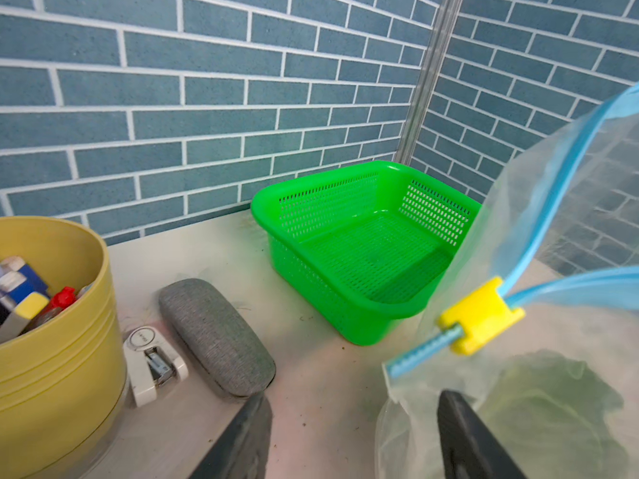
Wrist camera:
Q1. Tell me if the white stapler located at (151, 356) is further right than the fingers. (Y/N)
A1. N

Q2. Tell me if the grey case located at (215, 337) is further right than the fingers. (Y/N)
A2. N

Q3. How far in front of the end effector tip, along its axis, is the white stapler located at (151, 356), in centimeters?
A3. 14.8 centimeters in the pointing direction.

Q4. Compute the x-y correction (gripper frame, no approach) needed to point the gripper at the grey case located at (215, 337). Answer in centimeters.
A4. In the gripper's frame, pointing the fingers straight at the grey case located at (215, 337) calls for a shift of 13.5 centimeters to the left and 15.5 centimeters down.

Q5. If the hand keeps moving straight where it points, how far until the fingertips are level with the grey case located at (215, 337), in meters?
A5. The grey case located at (215, 337): 0.167 meters.

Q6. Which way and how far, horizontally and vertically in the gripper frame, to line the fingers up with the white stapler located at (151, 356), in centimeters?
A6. Move 18.8 centimeters to the left and 15.8 centimeters down.

